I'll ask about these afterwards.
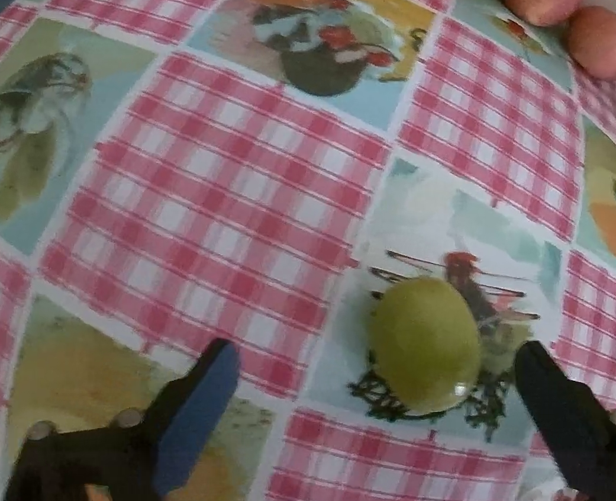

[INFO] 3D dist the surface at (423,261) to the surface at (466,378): 6 centimeters
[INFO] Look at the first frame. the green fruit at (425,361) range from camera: 11 centimeters
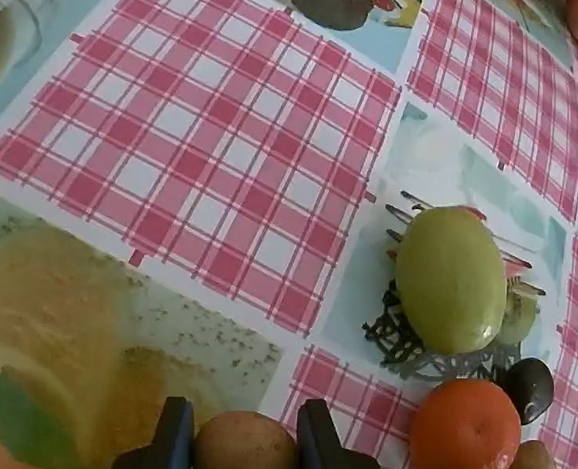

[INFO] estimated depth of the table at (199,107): 17 centimeters
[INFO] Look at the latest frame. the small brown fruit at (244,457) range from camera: 10 centimeters
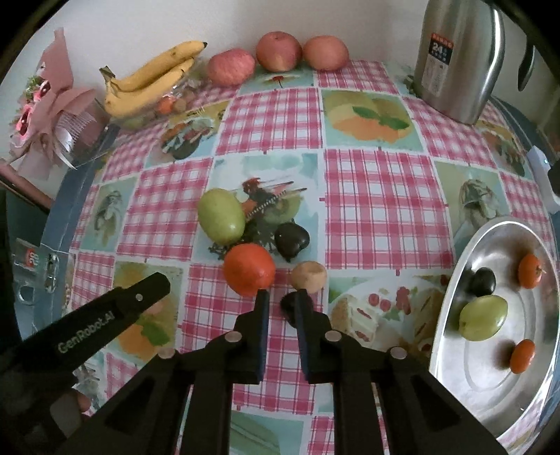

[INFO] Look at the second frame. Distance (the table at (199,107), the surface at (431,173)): 10 centimeters
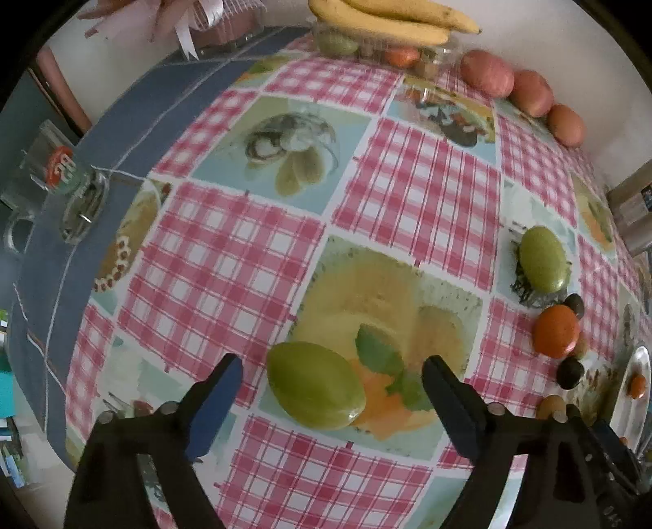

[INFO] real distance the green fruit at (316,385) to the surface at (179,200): 16 centimeters
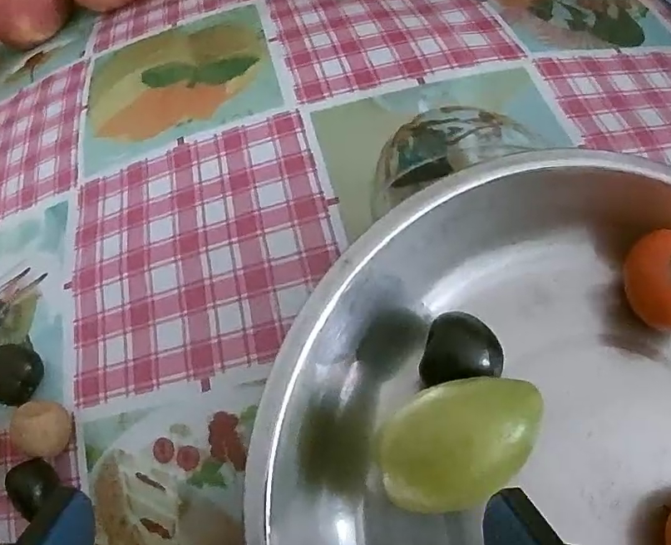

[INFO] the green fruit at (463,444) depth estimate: 13 centimeters
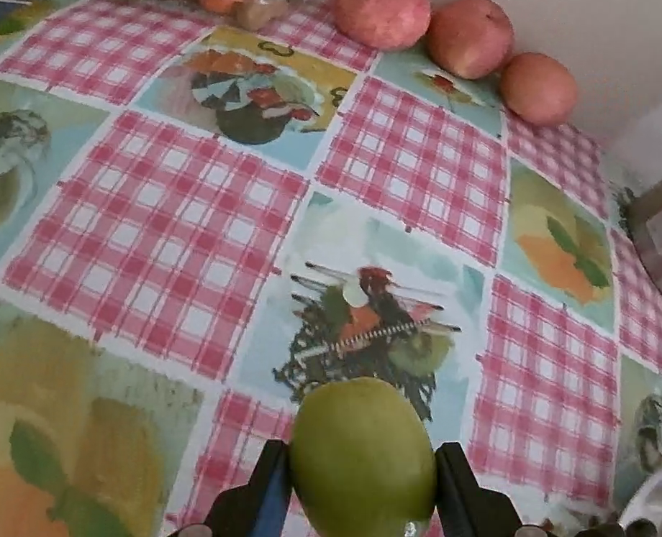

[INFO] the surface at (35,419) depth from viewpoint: 15 centimeters
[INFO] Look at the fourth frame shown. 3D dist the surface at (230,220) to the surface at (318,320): 9 centimeters
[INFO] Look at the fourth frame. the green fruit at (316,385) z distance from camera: 10 centimeters
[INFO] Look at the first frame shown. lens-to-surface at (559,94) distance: 20 centimeters
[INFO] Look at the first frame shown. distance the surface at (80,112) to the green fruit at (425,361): 18 centimeters
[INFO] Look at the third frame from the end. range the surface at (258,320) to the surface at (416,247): 11 centimeters
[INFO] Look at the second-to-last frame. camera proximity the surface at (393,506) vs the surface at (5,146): the surface at (393,506)
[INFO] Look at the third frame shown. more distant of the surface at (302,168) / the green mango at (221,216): the surface at (302,168)
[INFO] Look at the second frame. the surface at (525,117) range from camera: 24 centimeters
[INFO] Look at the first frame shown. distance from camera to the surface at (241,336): 13 centimeters
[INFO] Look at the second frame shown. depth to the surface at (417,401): 16 centimeters
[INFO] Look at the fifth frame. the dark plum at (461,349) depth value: 15 centimeters
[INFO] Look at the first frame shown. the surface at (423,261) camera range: 15 centimeters
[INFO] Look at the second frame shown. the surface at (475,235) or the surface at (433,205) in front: the surface at (475,235)
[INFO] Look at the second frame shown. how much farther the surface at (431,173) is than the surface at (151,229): 5 centimeters
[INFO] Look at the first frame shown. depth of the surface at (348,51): 17 centimeters
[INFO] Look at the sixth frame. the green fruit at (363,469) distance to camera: 9 centimeters
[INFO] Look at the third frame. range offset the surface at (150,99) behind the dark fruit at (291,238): 8 centimeters
